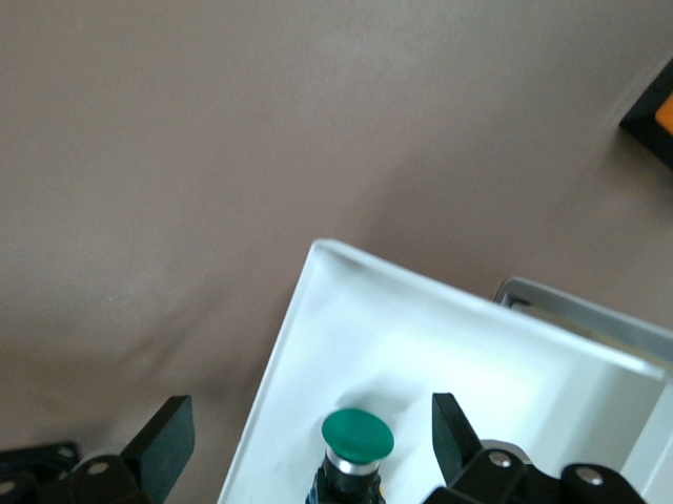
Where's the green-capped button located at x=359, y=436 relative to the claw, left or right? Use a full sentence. In the photo, the green-capped button located at x=359, y=436 is found to the right of the gripper.
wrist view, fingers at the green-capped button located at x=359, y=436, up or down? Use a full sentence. For the fingers to point right at the green-capped button located at x=359, y=436, the wrist-cam view says move down.
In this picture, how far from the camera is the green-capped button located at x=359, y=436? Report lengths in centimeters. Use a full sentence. Relative to the camera, the green-capped button located at x=359, y=436 sits at a depth of 20.9cm.
